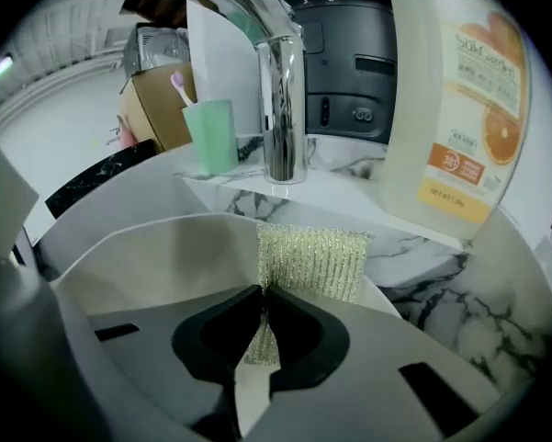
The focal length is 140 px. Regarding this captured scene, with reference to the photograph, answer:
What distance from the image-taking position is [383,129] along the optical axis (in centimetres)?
31.7

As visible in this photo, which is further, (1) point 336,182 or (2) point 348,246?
(1) point 336,182

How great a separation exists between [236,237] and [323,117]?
0.461 m

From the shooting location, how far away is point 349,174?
0.152 metres

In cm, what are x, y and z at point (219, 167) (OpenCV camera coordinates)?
(-7.7, -7.4, 17.6)

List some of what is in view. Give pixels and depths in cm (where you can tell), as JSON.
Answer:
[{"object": "glittery scrubber", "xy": [311, 261], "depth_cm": 11.4}, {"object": "chrome faucet", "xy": [286, 109], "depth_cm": 10.1}, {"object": "large soap bottle", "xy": [450, 119]}, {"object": "green cup", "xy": [208, 136], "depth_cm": 14.5}, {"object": "pink toothbrush", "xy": [181, 87]}]

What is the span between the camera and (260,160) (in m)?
0.198

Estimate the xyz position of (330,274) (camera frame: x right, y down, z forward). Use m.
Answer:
(0.046, 0.045, 0.110)

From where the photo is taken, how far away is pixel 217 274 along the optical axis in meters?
0.154

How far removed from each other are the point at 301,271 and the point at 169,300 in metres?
0.155

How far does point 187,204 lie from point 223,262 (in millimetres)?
148

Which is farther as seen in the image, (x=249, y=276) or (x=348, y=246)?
(x=249, y=276)

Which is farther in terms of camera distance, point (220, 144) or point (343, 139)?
point (220, 144)

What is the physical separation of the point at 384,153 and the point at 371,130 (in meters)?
0.349

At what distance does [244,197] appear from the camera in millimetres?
143

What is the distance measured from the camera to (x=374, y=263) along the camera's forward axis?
11.0cm

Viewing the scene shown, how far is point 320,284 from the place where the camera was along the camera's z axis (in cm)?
11.0

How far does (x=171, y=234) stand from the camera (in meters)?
0.122
